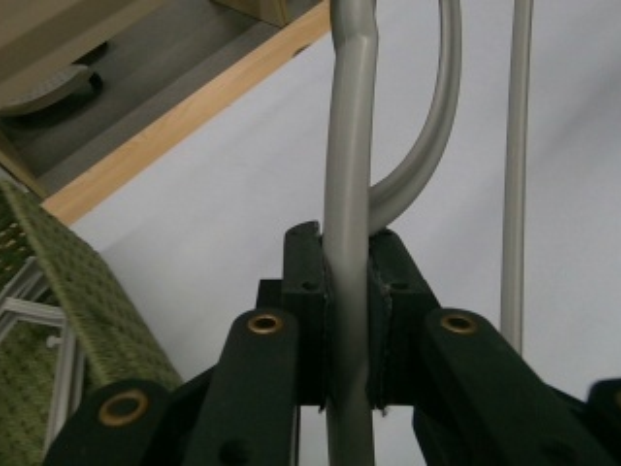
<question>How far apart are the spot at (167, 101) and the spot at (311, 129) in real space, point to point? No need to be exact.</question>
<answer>134 cm</answer>
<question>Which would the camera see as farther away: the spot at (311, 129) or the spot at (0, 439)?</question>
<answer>The spot at (311, 129)</answer>
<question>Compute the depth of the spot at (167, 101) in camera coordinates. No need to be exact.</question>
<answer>160 cm</answer>
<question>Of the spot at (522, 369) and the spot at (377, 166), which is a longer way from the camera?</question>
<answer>The spot at (377, 166)</answer>
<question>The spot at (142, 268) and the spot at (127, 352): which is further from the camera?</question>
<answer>The spot at (142, 268)</answer>
